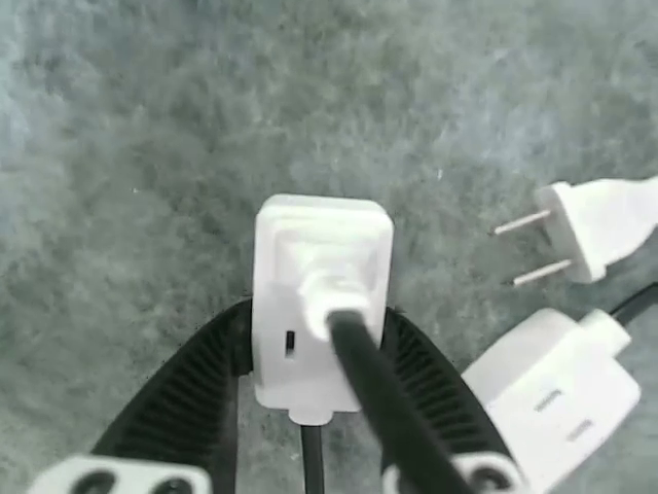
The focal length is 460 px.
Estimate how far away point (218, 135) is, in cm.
13.1
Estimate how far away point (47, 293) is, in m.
0.144
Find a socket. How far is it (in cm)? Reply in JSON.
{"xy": [321, 256], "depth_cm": 10.4}
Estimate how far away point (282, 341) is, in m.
0.112
